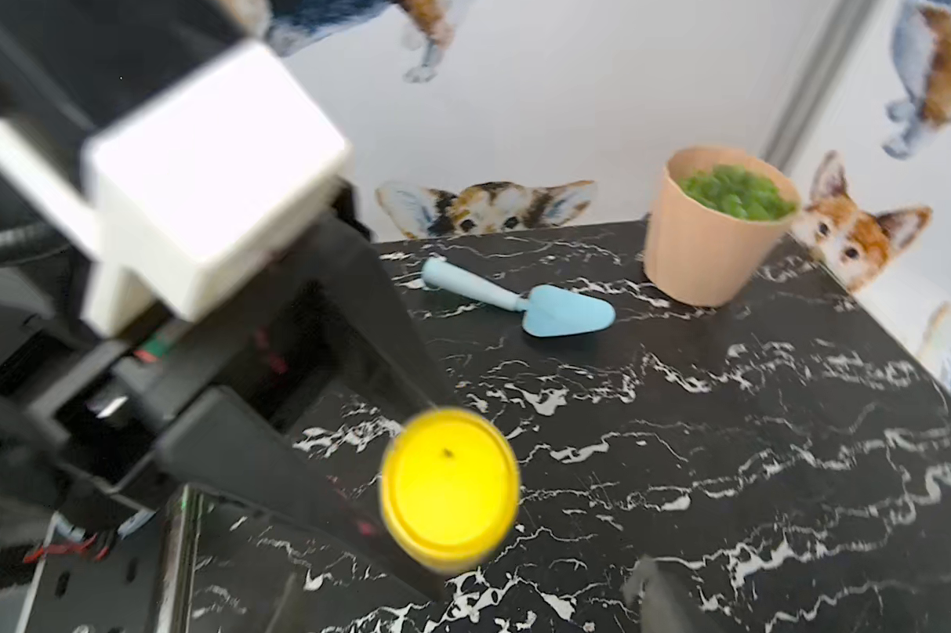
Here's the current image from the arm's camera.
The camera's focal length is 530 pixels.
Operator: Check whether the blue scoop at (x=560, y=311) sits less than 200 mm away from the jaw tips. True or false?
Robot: False
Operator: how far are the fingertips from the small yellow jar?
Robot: 30 mm
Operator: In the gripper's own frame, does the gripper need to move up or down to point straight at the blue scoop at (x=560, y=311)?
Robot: Down
